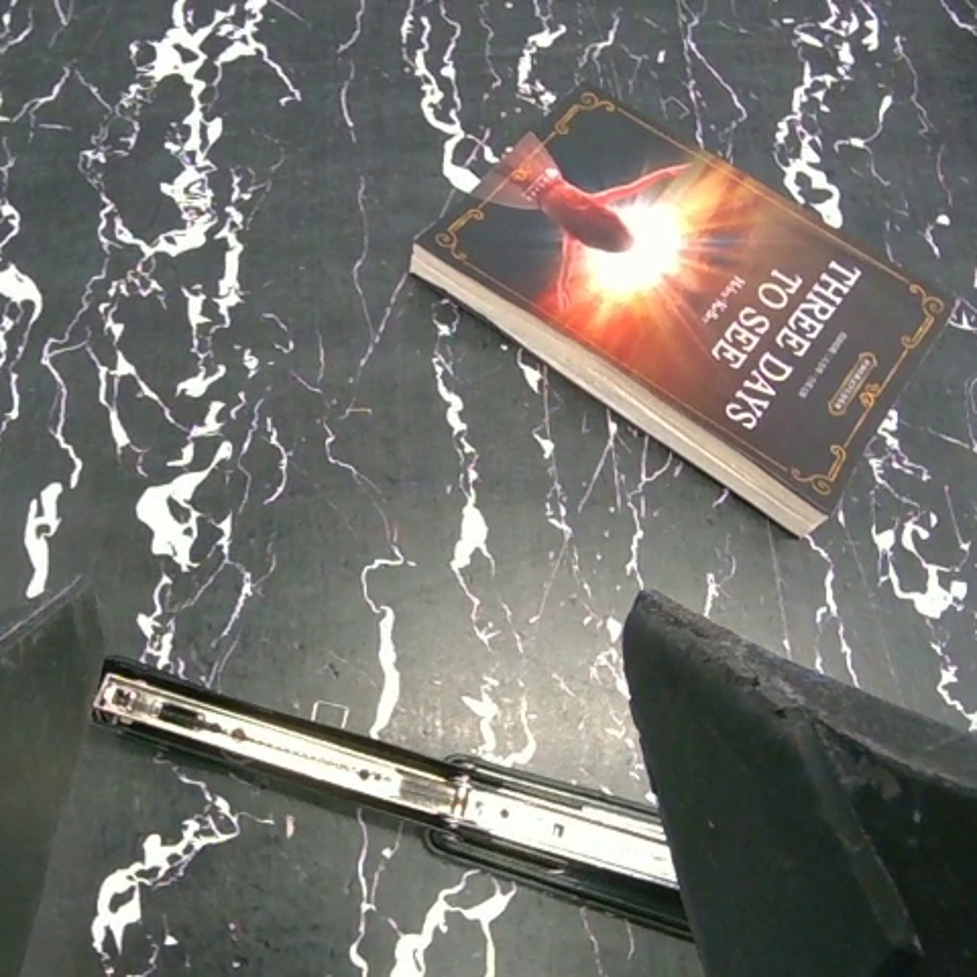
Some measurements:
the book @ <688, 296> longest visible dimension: 207 millimeters
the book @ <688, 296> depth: 394 millimeters
